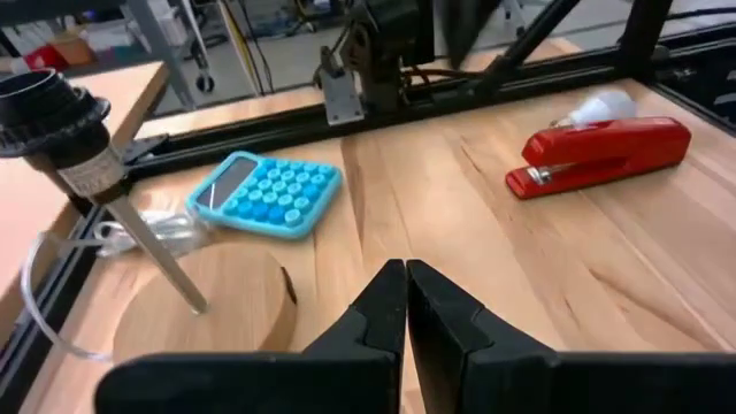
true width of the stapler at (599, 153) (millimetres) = 61
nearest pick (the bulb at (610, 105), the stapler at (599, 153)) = stapler
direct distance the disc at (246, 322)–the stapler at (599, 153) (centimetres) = 36.1
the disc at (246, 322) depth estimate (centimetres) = 28.8
